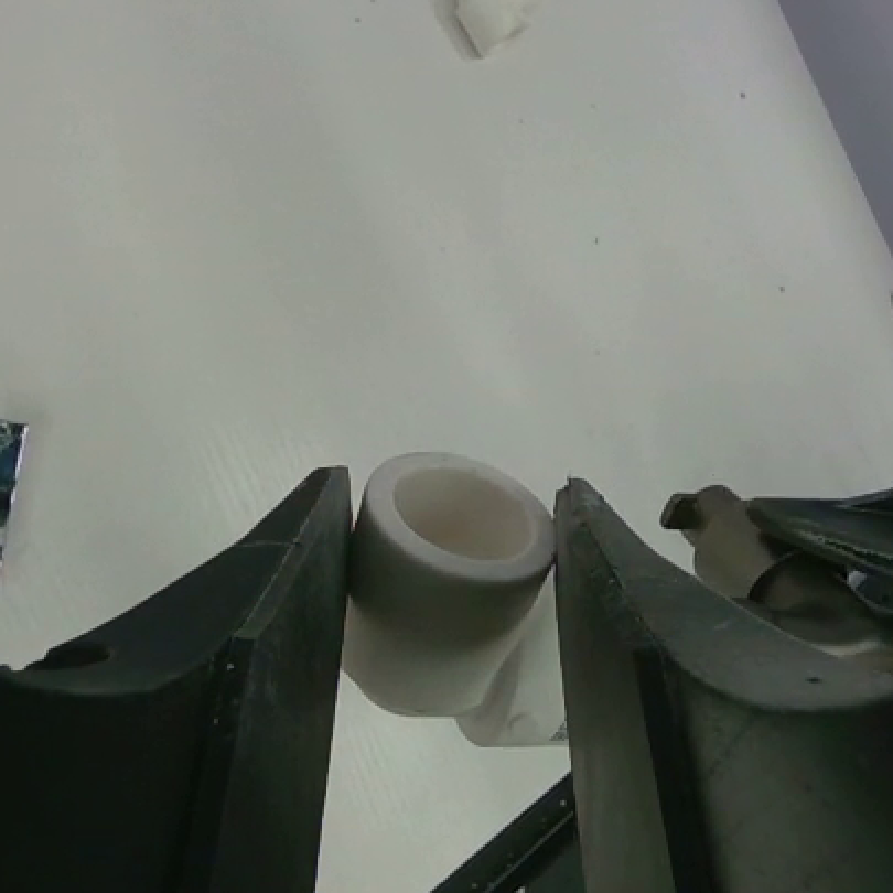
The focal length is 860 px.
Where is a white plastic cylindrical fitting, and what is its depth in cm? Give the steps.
Position in the image: (492, 541)
Endpoints: (405, 713), (476, 465)
Size in pixels = √((476 - 405)² + (713 - 465)²) = 258 px
Real size ≈ 4.2 cm
Distance = focal length · real size / size in pixels = 860 · 4.2 / 258 = 14.0 cm
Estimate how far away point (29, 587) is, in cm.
34.1
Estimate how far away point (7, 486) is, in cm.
32.2
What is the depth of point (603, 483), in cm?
49.9
